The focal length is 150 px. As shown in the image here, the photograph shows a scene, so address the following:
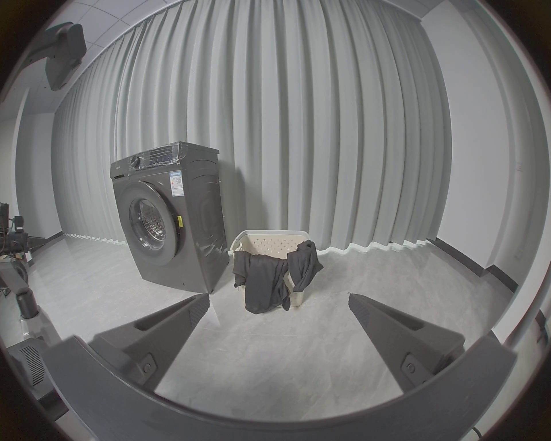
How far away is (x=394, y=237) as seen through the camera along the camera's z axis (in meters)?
1.216

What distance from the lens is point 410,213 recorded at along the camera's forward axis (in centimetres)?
110.2

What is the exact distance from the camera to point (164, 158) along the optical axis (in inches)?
20.97

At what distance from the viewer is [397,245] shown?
123.2cm

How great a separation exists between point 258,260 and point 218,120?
3.282 feet

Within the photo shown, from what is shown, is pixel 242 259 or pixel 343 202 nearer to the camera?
pixel 242 259

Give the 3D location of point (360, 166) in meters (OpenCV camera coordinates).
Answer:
(0.665, -0.420, 1.039)

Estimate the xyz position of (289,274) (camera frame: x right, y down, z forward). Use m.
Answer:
(0.061, 0.236, 0.628)

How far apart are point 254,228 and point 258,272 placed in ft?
2.063

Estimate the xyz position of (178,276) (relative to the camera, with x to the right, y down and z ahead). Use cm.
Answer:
(-56.6, 32.9, 75.2)

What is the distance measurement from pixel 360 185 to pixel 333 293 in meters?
0.862

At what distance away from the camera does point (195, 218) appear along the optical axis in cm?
66.8

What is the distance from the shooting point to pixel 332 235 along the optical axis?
125.1cm

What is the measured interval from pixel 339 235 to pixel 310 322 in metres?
0.779

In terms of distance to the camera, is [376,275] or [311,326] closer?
[311,326]

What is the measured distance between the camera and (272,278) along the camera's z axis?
608 mm

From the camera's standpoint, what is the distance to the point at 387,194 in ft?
3.616

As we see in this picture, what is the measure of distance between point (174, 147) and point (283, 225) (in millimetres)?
919

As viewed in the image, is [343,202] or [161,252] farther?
[343,202]

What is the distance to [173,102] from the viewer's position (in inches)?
33.66

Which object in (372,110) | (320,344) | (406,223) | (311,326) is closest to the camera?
(320,344)

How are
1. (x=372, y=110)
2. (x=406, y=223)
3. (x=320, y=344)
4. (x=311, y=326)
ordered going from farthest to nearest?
(x=406, y=223)
(x=372, y=110)
(x=311, y=326)
(x=320, y=344)

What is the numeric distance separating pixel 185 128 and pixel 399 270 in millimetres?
2035
